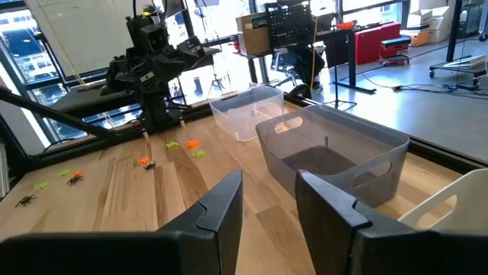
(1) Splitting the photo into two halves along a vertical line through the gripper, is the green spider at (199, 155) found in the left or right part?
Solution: Left.
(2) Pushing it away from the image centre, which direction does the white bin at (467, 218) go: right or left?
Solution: Right.
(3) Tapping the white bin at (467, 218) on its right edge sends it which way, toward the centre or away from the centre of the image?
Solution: Toward the centre.
